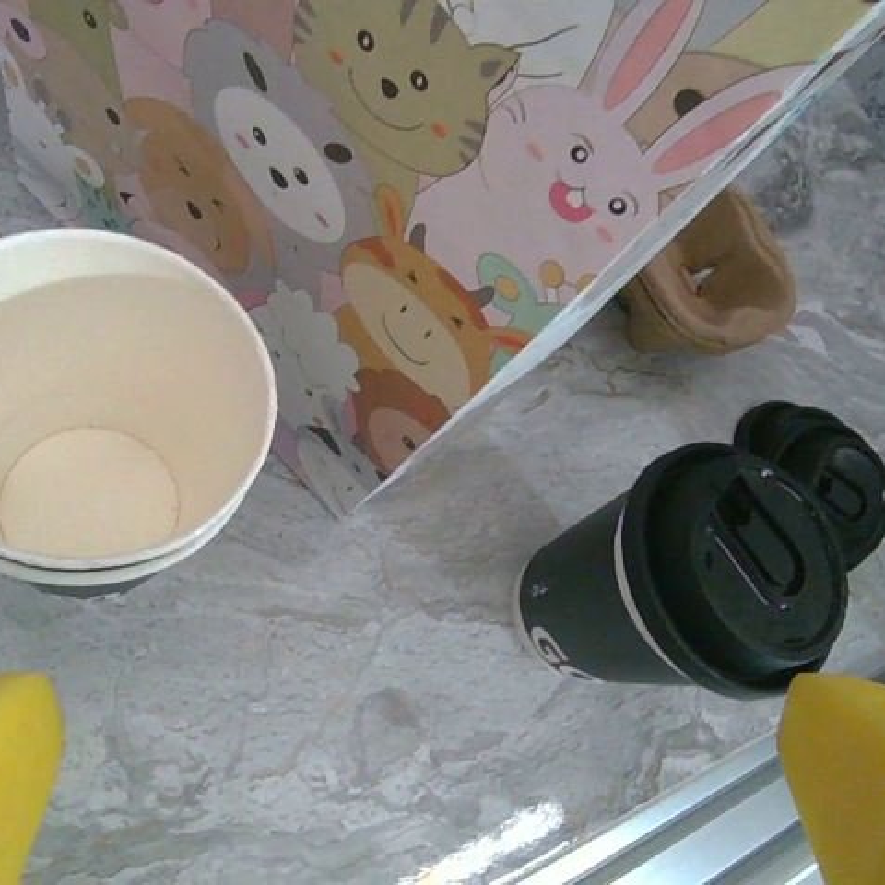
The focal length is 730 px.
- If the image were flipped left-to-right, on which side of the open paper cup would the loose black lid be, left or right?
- left
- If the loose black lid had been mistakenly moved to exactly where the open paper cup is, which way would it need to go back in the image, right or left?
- right
